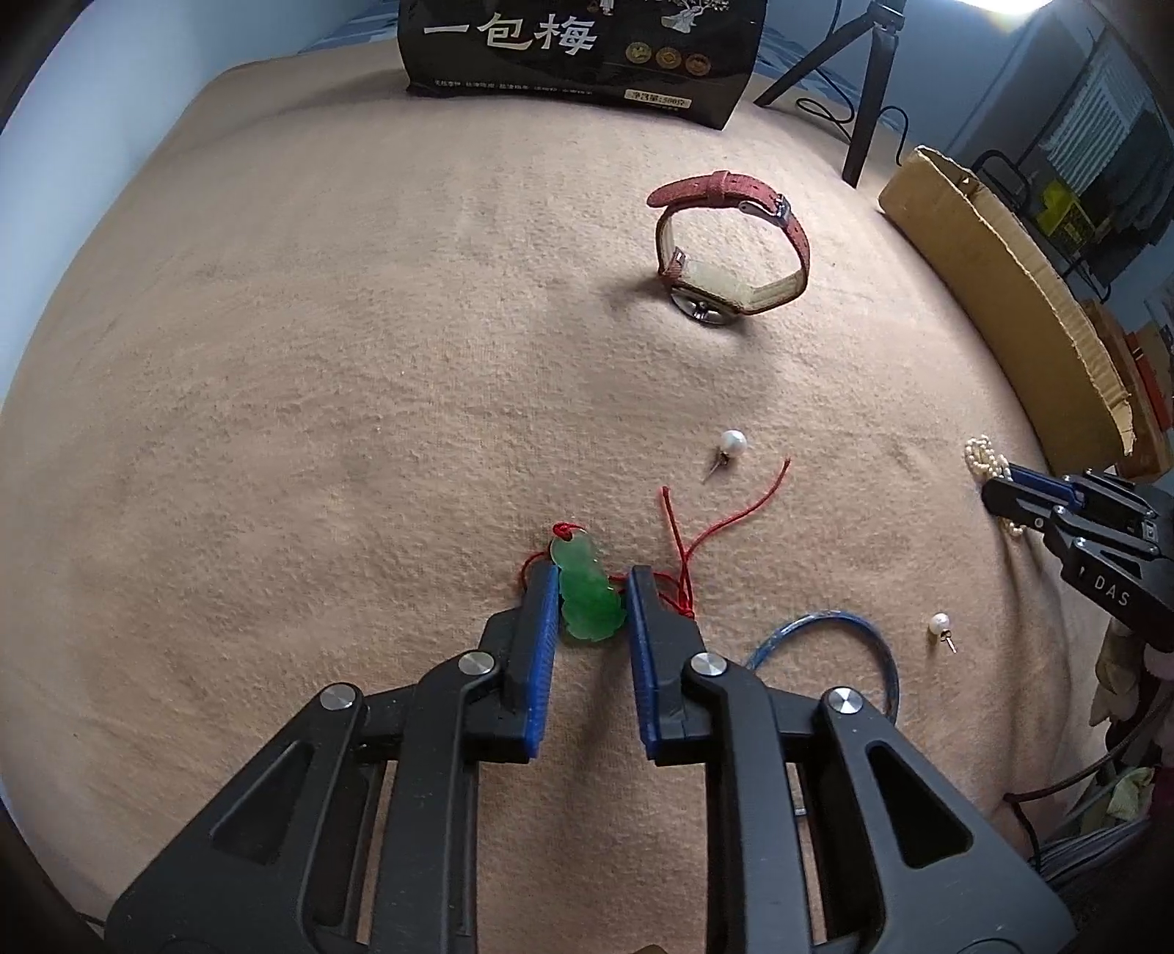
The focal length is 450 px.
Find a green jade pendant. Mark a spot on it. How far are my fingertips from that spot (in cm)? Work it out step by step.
Where the fingertips would meet: at (588, 581), depth ≈ 13.1 cm
Green jade pendant: at (585, 586), depth ≈ 11.6 cm
Ahead = object depth − fingertip depth = 11.6 − 13.1 = -1.5 cm
Right of the fingertips ≈ -0.1 cm
Down from the fingertips ≈ -0.2 cm
Total distance = √(ahead² + right² + down²) = √((-1.5)² + (-0.1)² + (-0.2)²) = 1.5 cm
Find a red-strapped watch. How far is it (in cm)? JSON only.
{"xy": [723, 249], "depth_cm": 18.1}
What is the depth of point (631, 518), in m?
0.126
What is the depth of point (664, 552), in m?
0.124
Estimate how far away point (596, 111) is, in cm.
22.4
